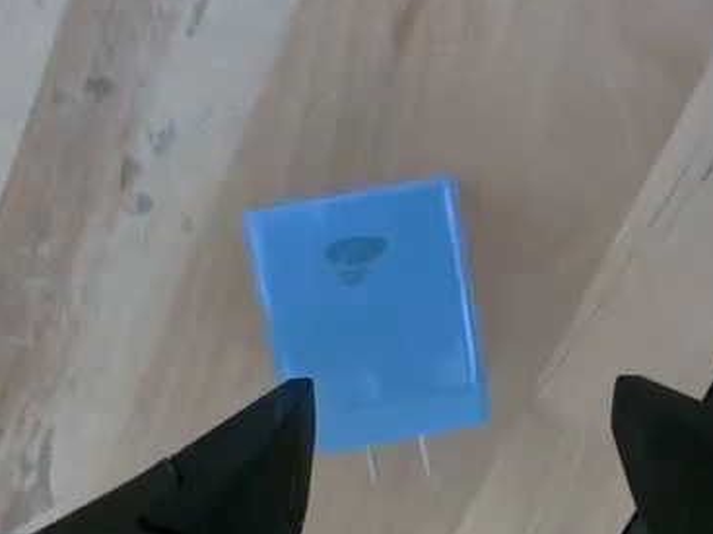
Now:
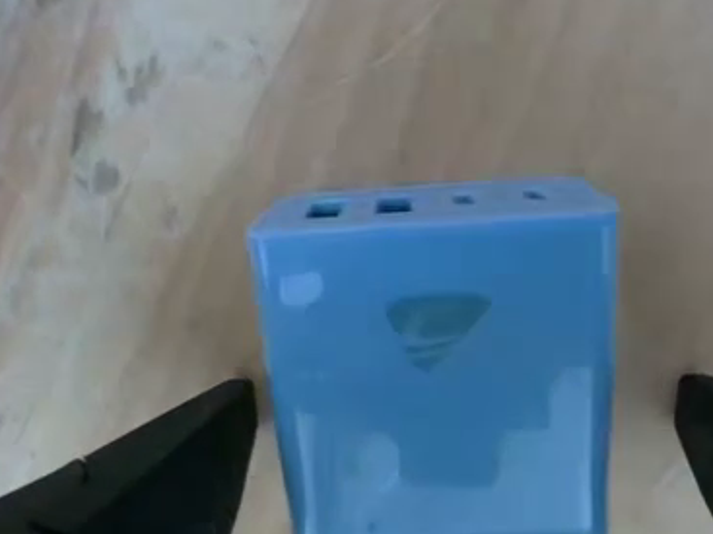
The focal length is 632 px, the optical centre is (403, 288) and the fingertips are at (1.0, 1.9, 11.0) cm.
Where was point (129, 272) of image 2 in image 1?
[160, 267]
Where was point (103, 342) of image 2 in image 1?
[145, 320]
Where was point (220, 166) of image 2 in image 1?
[216, 190]
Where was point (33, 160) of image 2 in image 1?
[96, 197]
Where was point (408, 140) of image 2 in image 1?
[336, 162]
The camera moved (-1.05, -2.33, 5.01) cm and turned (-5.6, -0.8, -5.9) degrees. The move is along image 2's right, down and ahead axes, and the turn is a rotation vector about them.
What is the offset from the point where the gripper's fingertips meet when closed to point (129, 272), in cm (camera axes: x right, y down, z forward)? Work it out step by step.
Match in image 1: (160, 267)
Lens distortion: small
Without the rotation = (160, 267) rotated by (5.6, 0.8, 5.9) degrees = (174, 180)
Parallax in y = 180 − 272 = -92 px
Pixels from centre = 180 − 288 = -108 px
Depth = (focal length × move down − pixels from centre × move ahead) ÷ parallax = (632 × (-2.33) − (-108) × 5.01) ÷ (-92) = (-1472.56 − (-541.08)) ÷ (-92) = -931.48 ÷ (-92) = 10.1 cm
Right of the camera = (x − centre x) × depth ÷ focal length = (129 − 403) × 10.1 ÷ 632 = -4.4 cm
Down from the camera = (y − centre y) × depth ÷ focal length = (272 − 288) × 10.1 ÷ 632 = -0.3 cm
From the fingertips = (right, down, depth) − fingertips = (-4.4, -0.3, 10.1) − (1.0, 1.9, 11.0) = (-5.4, -2.2, -0.9) cm
Between the fingers? no
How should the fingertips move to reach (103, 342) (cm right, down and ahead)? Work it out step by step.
Match in image 1: (145, 320)
Lens distortion: small
Without the rotation = (145, 320) rotated by (5.6, 0.8, 5.9) degrees = (156, 232)
Parallax in y = 232 − 342 = -110 px
Pixels from centre = 232 − 288 = -56 px
Depth = (focal length × move down − pixels from centre × move ahead) ÷ parallax = (632 × (-2.33) − (-56) × 5.01) ÷ (-110) = (-1472.56 − (-280.56)) ÷ (-110) = -1192 ÷ (-110) = 10.8 cm
Right of the camera = (x − centre x) × depth ÷ focal length = (103 − 403) × 10.8 ÷ 632 = -5.1 cm
Down from the camera = (y − centre y) × depth ÷ focal length = (342 − 288) × 10.8 ÷ 632 = 0.9 cm
From the fingertips = (right, down, depth) − fingertips = (-5.1, 0.9, 10.8) − (1.0, 1.9, 11.0) = (-6.1, -1.0, -0.2) cm
Between the fingers? no
